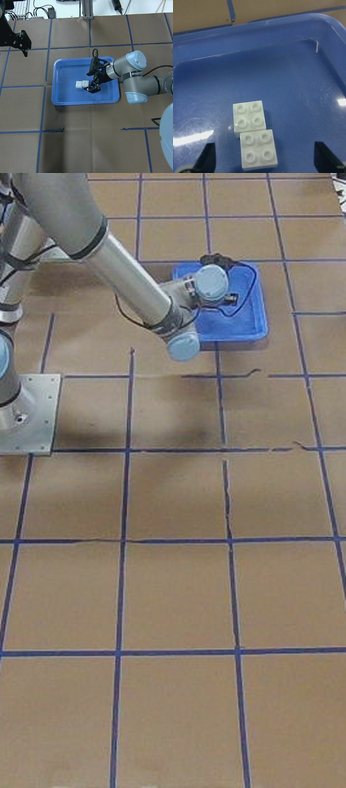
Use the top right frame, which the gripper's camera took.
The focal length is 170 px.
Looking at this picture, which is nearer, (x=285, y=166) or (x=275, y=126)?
(x=285, y=166)

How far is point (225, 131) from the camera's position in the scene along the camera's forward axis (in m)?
0.18

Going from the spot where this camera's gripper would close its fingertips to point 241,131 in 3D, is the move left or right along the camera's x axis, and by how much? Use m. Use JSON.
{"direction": "left", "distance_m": 0.022}

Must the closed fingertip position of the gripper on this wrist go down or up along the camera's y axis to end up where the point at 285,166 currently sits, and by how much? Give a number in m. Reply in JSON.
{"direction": "down", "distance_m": 0.021}

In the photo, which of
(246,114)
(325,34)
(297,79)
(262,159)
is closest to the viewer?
(262,159)

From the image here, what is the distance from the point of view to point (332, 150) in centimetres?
17.4

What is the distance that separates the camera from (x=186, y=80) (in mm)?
224

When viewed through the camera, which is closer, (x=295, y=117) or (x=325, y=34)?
(x=295, y=117)

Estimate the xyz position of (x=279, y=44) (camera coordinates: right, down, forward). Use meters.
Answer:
(0.031, -0.065, 0.259)

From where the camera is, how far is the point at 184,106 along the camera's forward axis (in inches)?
7.99

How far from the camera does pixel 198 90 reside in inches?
8.48

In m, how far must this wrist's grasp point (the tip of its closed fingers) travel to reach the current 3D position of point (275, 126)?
0.03

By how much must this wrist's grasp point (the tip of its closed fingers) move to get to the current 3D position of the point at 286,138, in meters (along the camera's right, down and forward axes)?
(0.025, -0.002, 0.020)

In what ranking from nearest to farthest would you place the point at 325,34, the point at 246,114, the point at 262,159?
the point at 262,159 → the point at 246,114 → the point at 325,34

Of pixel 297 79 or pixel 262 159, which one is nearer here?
pixel 262 159

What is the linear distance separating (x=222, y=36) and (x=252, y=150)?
15.6 centimetres

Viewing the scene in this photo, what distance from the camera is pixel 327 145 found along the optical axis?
0.18 m

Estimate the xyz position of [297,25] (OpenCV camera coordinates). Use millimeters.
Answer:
(55, -89, 247)

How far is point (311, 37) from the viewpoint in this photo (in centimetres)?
26.1

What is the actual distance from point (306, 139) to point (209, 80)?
0.14 m

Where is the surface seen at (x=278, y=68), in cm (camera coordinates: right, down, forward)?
(2.6, -2.5, 23.3)

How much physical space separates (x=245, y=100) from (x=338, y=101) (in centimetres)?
11.2

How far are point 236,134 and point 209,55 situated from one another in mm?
131

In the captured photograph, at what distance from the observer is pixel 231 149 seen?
175 millimetres

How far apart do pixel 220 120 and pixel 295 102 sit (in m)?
0.09

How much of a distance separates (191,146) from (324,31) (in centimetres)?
23.0

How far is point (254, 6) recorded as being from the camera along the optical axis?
32.0 centimetres
